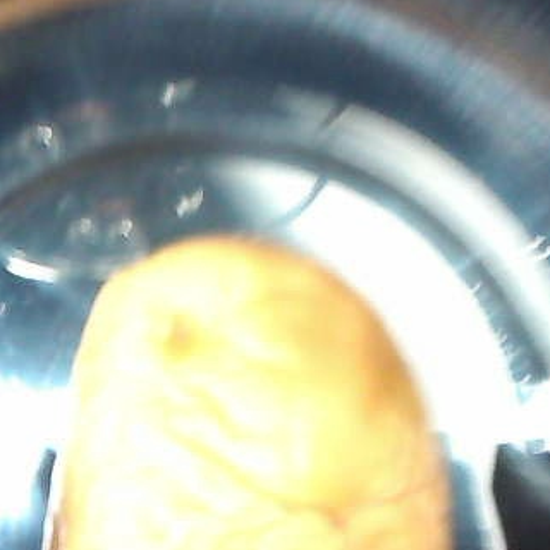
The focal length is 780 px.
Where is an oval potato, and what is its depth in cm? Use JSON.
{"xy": [244, 495], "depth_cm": 8.8}
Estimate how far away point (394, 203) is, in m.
0.143
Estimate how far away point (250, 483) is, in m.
0.088
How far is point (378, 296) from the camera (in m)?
0.141
